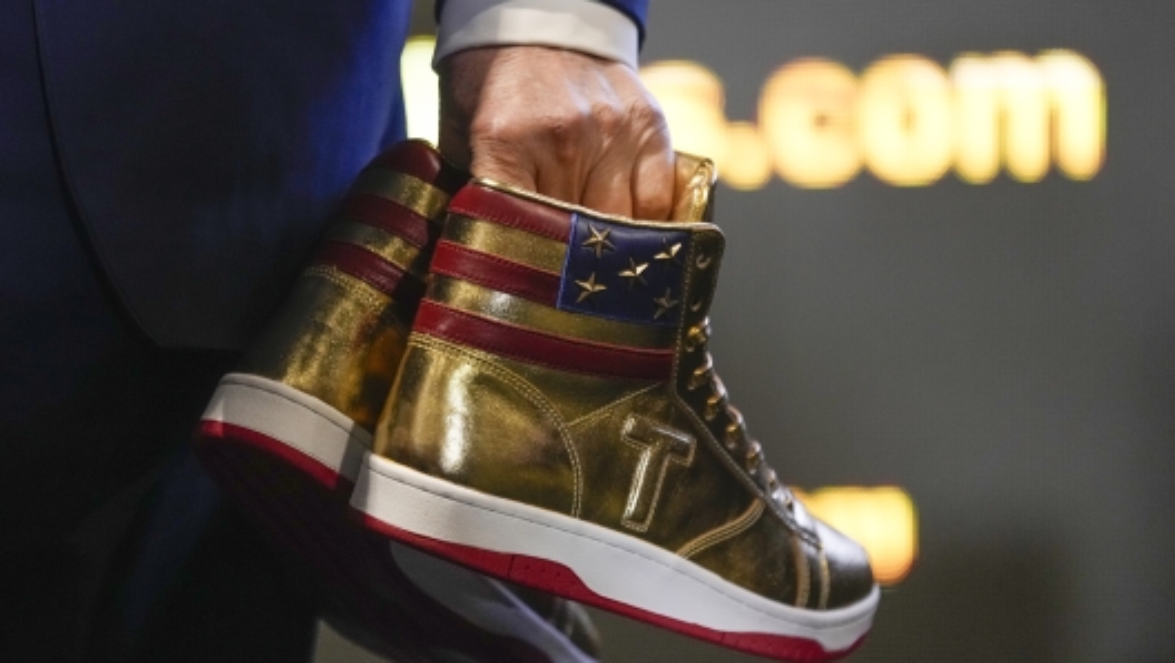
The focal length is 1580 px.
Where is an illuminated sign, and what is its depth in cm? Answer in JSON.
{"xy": [869, 119], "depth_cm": 215.4}
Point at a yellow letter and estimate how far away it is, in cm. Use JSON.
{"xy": [906, 121], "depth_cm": 215.0}
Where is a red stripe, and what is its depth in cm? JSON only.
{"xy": [544, 345], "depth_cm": 90.2}
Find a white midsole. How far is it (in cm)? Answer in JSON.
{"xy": [597, 557], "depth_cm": 90.3}
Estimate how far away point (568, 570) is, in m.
0.89
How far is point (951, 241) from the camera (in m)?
2.17
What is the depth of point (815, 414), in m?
2.16
